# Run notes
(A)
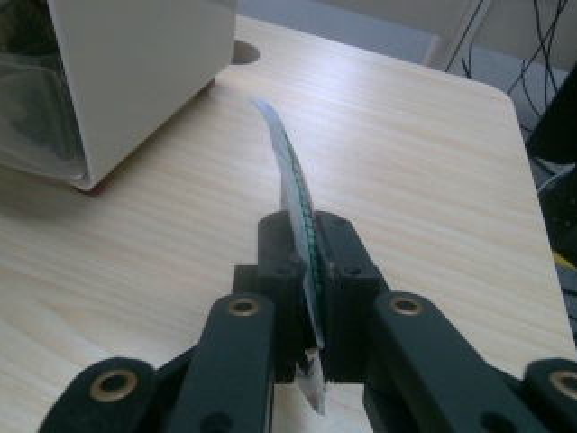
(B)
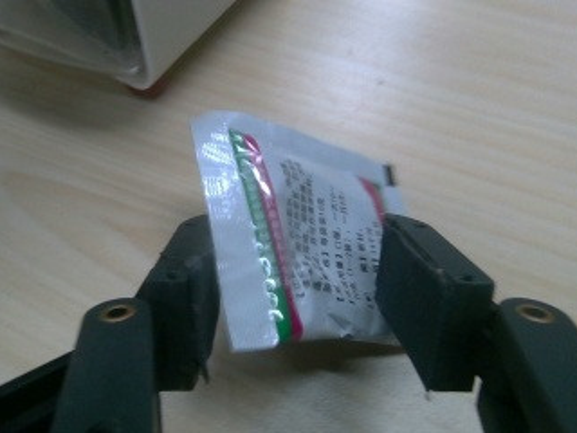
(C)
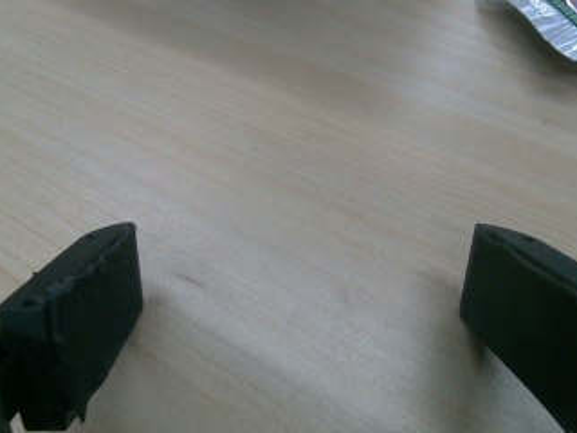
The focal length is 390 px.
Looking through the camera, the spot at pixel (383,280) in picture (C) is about 0.106m away.
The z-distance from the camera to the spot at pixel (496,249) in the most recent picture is 0.078m.
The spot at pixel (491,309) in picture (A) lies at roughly 0.195m from the camera.
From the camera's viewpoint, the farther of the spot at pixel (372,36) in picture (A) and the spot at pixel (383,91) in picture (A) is the spot at pixel (372,36) in picture (A).
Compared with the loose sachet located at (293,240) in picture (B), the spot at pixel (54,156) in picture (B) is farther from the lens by 0.058m.
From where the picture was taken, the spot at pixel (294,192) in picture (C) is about 0.119m away.
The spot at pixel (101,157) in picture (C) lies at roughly 0.122m from the camera.
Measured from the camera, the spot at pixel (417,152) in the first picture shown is 0.277m away.
